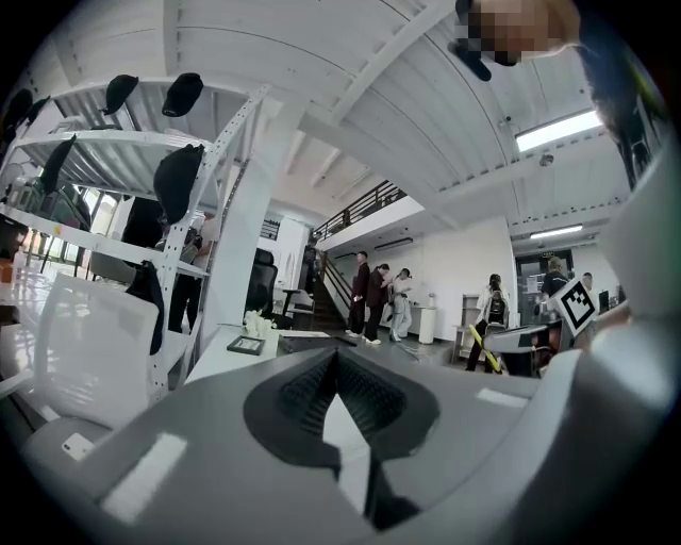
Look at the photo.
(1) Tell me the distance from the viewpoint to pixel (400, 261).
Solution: It's roughly 4.15 m from the lens.
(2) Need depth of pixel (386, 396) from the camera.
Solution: It's about 0.06 m away.
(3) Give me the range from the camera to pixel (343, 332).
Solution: Somewhere near 3.32 m.
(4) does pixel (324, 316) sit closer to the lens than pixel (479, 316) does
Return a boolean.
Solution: false
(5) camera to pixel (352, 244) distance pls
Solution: The camera is 4.71 m from pixel (352, 244).
